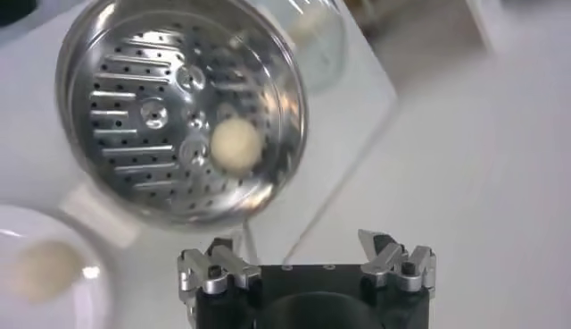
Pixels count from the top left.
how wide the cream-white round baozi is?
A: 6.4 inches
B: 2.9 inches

B

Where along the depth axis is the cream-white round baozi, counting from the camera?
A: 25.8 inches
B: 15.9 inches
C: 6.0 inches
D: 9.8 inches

B

